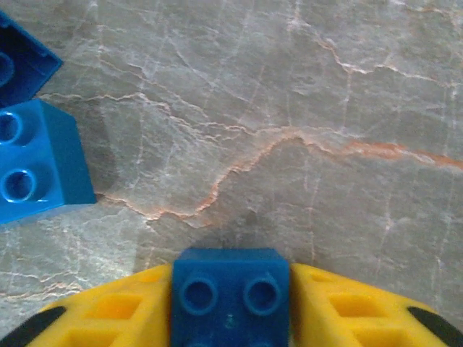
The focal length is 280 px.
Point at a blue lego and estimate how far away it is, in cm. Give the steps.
Location: (230, 303)
Endpoints: (171, 297), (288, 297)
Span in the image = 288 - 171 = 117 px
Real span: about 3.2 cm
Distance from the camera = focal length * real span / span in the image = 280 * 3.2 / 117 = 7.7 cm
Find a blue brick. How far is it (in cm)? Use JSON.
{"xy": [27, 63], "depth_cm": 9.6}
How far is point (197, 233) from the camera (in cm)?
9.5
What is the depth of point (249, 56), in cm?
10.2
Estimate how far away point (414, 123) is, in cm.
10.0
